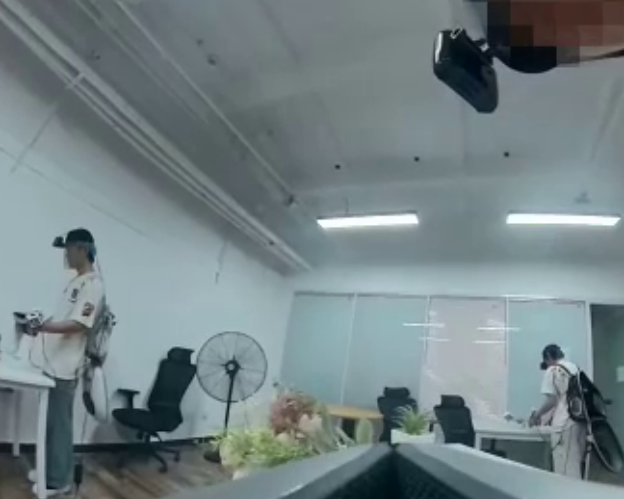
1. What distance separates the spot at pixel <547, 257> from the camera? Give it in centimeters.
329.0 centimeters
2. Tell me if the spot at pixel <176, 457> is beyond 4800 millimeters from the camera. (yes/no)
no
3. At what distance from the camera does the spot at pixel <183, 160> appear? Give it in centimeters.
287.0 centimeters
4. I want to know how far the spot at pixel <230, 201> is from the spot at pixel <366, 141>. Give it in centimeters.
174.9 centimeters
